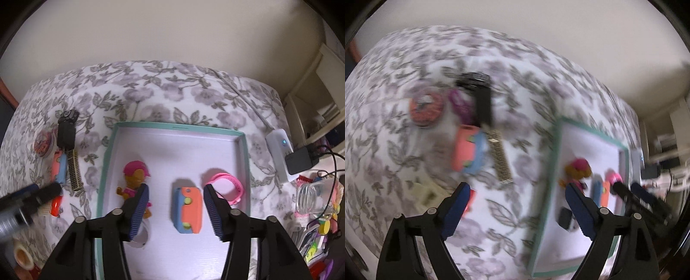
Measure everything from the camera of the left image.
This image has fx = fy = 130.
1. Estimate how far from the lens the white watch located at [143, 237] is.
17.1 cm
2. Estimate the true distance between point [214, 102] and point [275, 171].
20.4 cm
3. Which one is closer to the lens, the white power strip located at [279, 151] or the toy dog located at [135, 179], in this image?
The toy dog
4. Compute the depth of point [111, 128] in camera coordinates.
24.4 cm
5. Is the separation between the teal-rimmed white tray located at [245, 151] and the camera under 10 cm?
No
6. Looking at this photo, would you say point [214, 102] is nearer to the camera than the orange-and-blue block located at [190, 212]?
No
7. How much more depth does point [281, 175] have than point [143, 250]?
4.0 cm
